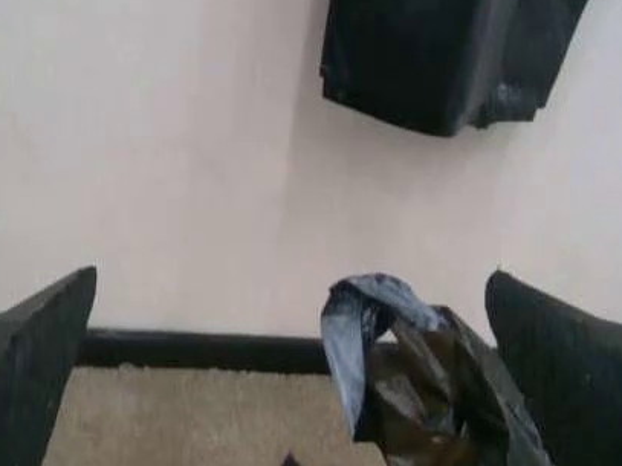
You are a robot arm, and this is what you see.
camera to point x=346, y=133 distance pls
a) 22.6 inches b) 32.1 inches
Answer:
a
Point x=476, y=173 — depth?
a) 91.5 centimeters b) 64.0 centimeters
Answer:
b
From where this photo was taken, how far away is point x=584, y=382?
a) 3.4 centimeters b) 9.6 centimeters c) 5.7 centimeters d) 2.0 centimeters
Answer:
b
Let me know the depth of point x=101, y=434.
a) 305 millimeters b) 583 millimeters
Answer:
b
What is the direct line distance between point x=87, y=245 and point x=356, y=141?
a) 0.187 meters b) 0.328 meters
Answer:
b
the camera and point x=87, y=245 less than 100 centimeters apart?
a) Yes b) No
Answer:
a
